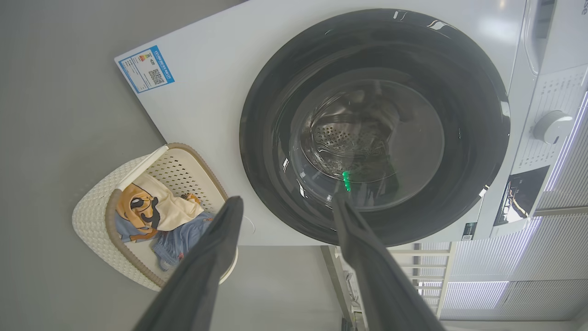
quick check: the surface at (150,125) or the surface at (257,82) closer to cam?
surface at (257,82)

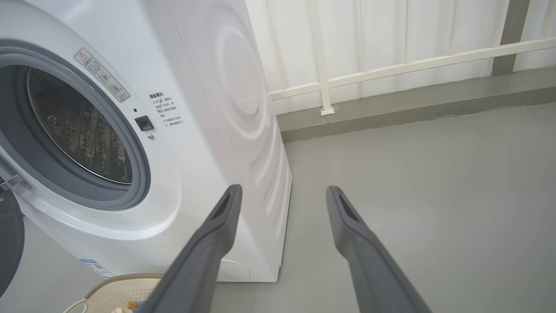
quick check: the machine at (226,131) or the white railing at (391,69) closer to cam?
machine

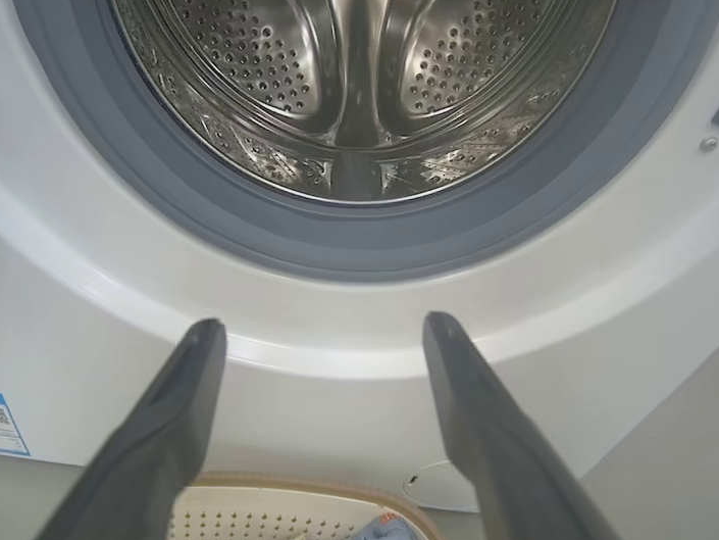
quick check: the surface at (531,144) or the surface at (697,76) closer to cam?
surface at (697,76)

